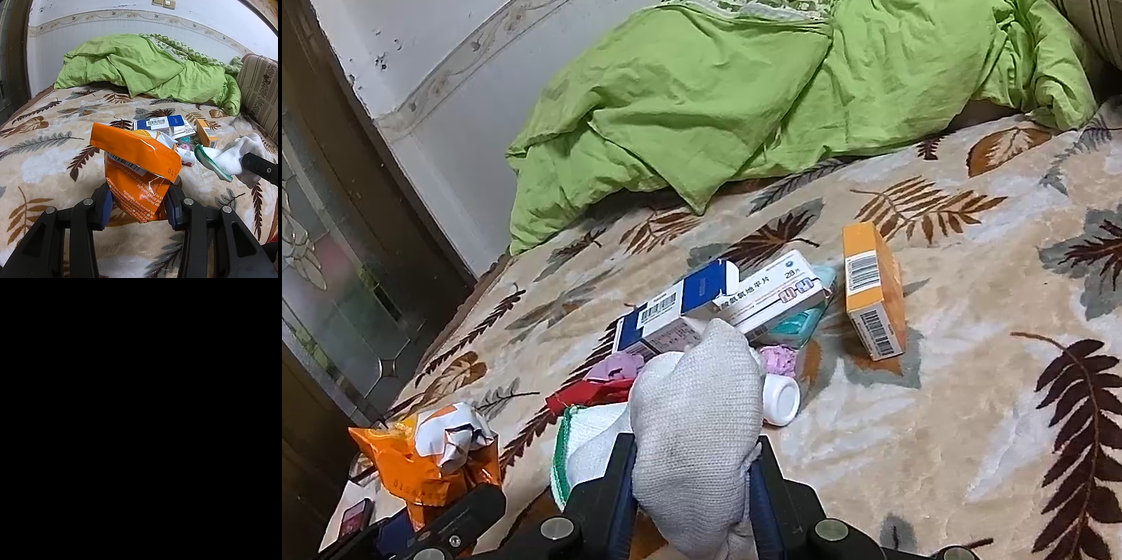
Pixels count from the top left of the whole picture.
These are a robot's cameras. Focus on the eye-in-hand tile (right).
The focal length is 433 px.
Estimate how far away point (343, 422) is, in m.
0.724
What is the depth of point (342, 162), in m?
0.796
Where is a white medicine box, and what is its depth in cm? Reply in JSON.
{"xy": [778, 294], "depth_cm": 30.6}
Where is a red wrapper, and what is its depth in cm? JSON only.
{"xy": [590, 392], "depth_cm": 28.5}
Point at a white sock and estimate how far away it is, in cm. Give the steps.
Position in the image: (697, 432)
Opposite edges: (636, 437), (760, 448)
Size in the image = √((760 − 636)² + (448 − 437)²) = 124 px
Real size ≈ 3.3 cm
Depth = focal length × real size ÷ size in the image = 433 × 3.3 ÷ 124 = 11.5 cm
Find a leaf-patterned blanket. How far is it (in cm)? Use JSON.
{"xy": [1014, 445], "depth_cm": 16.2}
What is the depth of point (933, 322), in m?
0.254
